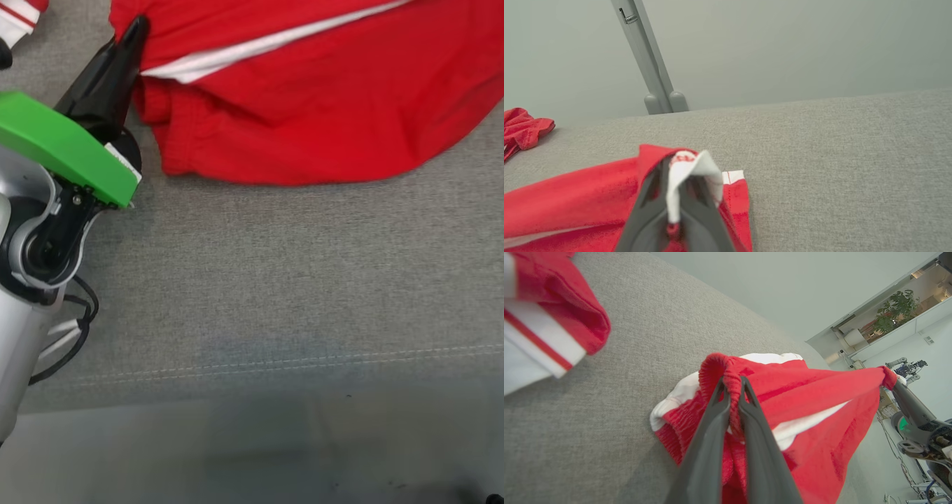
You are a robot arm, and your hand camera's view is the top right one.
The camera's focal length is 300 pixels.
- Looking at this photo, is the surface at (849, 7) or the surface at (629, 84) farther from where the picture was taken?
- the surface at (629, 84)
- What's the range from the camera to the surface at (921, 110)?
- approx. 28.0cm
- Which has the lower depth value, the surface at (698, 94) or the surface at (555, 136)?
- the surface at (555, 136)
- Say which is more distant from the camera: the surface at (806, 193) or the surface at (757, 52).
- the surface at (757, 52)
- I'm wondering how far the surface at (757, 52) is from the surface at (629, 84).
- approx. 30.9cm
